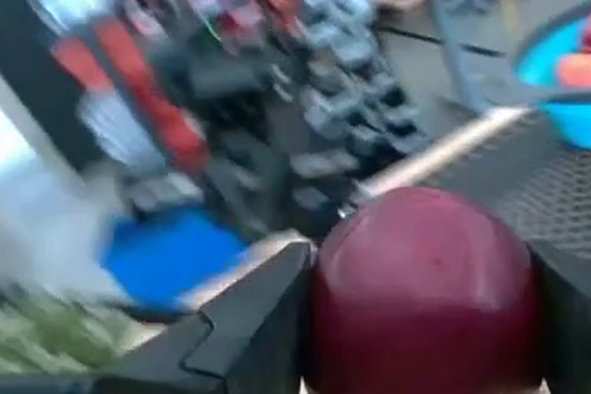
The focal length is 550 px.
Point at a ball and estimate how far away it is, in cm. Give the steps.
Location: (328, 320)
Endpoints: (311, 320), (539, 320)
Size in pixels = 539 − 311 = 228 px
Physical size ≈ 3.7 cm
Depth = focal length × physical size ÷ size in pixels = 550 × 3.7 ÷ 228 = 8.9 cm
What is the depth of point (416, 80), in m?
3.242
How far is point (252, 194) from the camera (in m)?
0.402
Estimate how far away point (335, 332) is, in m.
0.089
